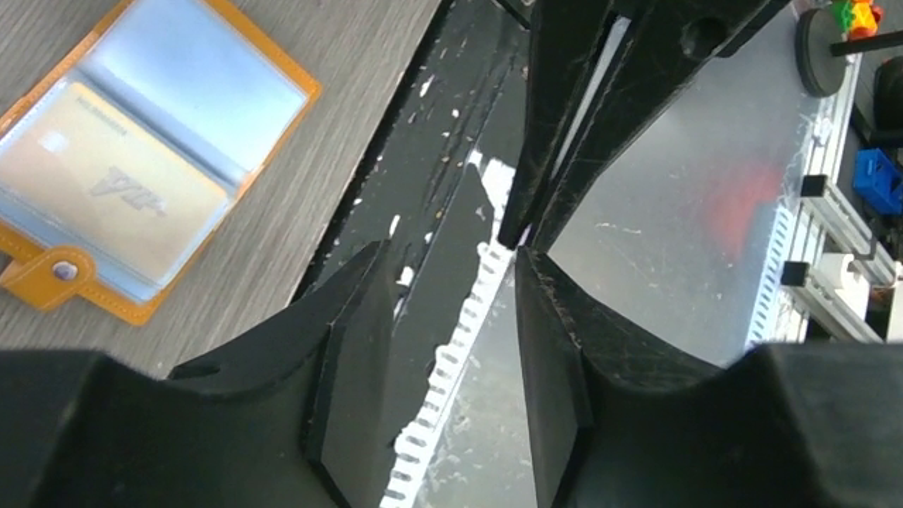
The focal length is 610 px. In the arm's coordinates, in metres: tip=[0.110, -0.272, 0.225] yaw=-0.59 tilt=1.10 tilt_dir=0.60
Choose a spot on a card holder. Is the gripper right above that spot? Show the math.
Card holder: at (103, 178)
Going straight down, the gripper lands at: (214, 240)
Error right in the picture ≈ -0.054 m
Error up in the picture ≈ 0.028 m
Picture right, in the arm's axes = (cos(yaw), sin(yaw)) = (cos(-0.59), sin(-0.59)) = (0.831, -0.556)
Picture up, in the arm's axes = (-sin(yaw), cos(yaw)) = (0.556, 0.831)
Move = error right · picture right + error up · picture up = -0.054 · (0.831, -0.556) + 0.028 · (0.556, 0.831) = (-0.029, 0.053) m
New position = tip + move = (0.110, -0.272) + (-0.029, 0.053) = (0.081, -0.219) m
Distance to move = √((-0.029)² + 0.053²) = 0.060 m
Lined up (within 0.02 m)? 0.060 ≥ 0.02, so no
